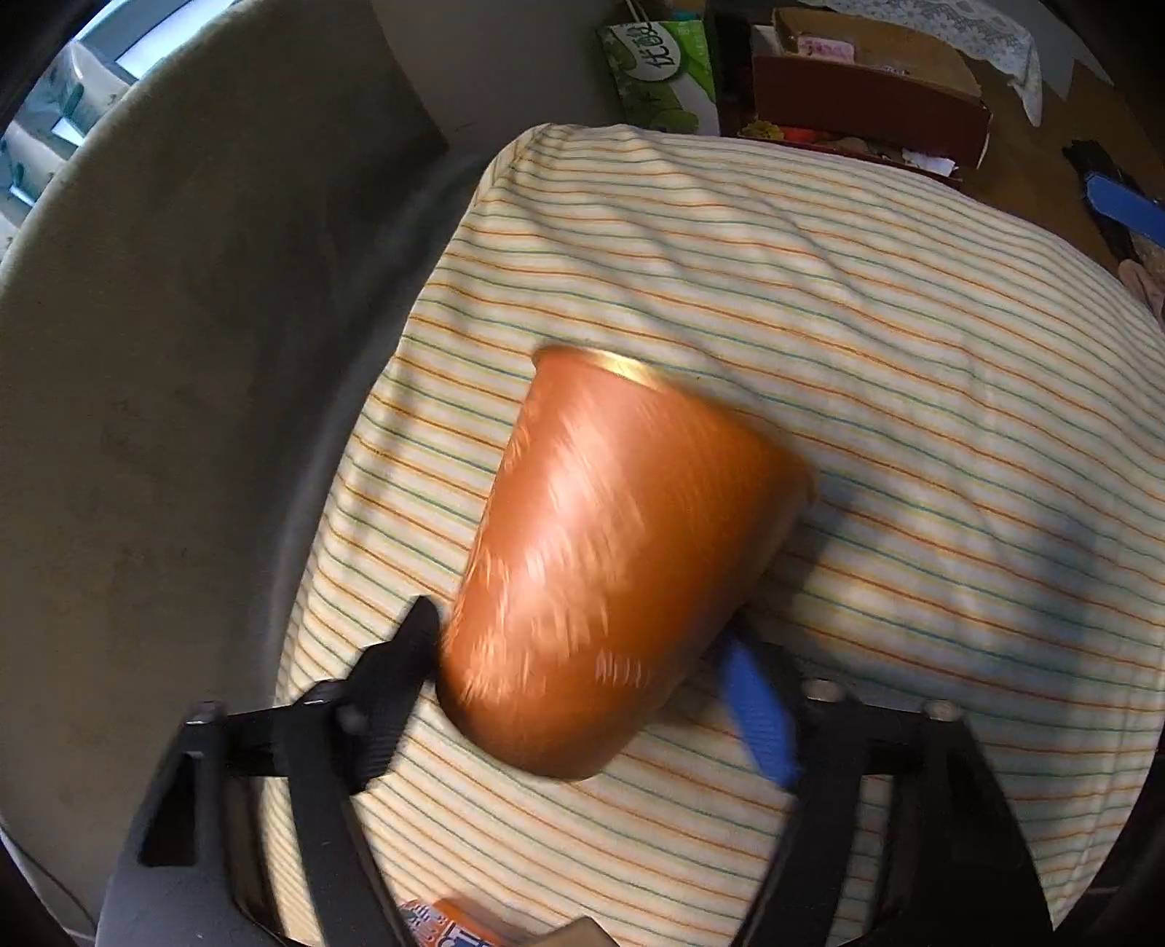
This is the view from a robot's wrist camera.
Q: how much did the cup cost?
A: can't tell from the photo
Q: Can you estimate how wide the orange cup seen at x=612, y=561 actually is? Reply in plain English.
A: For the orange cup seen at x=612, y=561, the width is 0.053 m.
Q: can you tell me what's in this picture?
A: a gripper with two black jaws is at an orange metallic cup over a striped cloth, with a green and white carton and an open cardboard box in the background.
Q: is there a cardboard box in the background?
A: yes, there is
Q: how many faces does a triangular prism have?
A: five
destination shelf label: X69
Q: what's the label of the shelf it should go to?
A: X69
